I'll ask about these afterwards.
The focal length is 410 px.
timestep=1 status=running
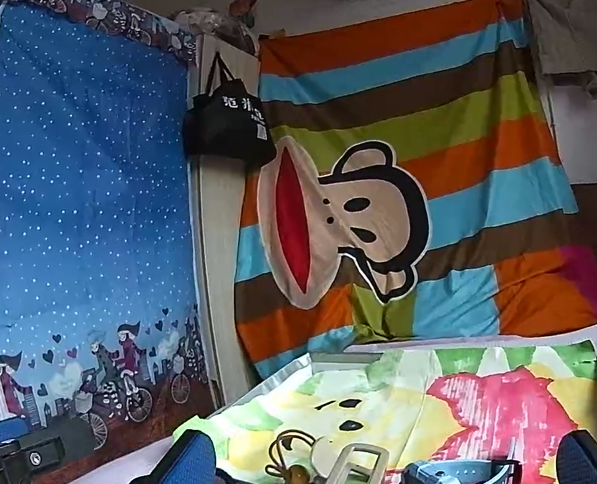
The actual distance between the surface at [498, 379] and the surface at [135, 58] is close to 133 centimeters.
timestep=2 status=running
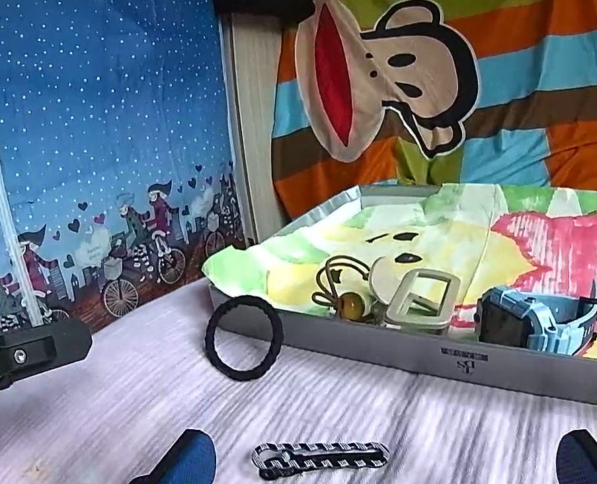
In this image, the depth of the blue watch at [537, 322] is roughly 16 centimeters.
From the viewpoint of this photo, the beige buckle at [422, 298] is 22 centimeters away.
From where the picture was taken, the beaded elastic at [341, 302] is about 25 centimeters away.
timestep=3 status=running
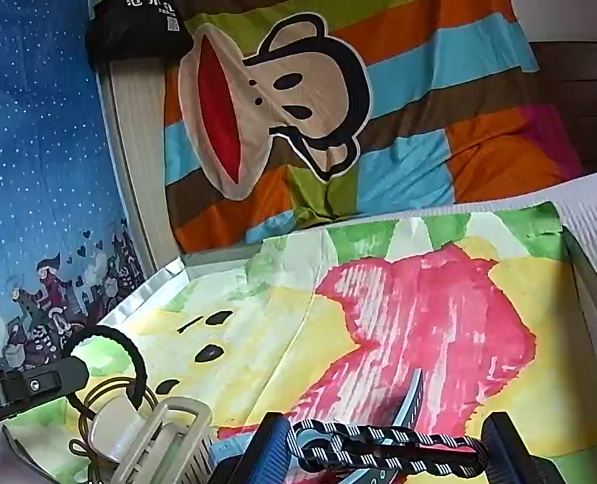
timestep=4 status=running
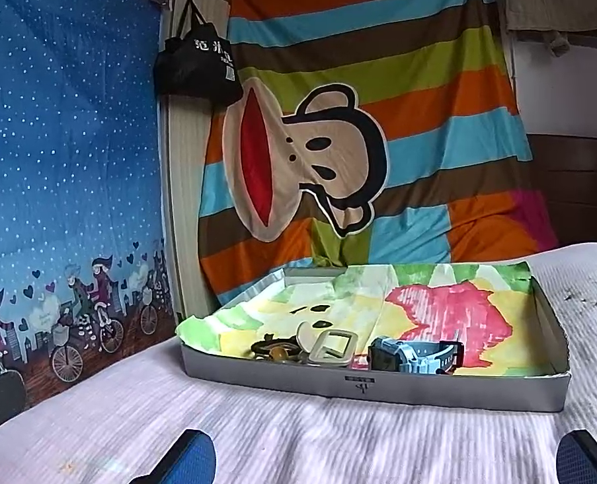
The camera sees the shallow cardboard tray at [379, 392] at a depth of 29 centimeters.
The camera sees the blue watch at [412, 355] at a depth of 29 centimeters.
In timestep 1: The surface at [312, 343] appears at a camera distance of 133 centimeters.
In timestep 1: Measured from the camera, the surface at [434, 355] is 42 centimeters away.
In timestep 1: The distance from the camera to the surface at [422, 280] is 136 centimeters.
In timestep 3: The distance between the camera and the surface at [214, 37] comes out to 138 centimeters.
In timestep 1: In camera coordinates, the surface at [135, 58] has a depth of 116 centimeters.
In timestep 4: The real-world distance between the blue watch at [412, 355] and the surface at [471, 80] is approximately 155 centimeters.
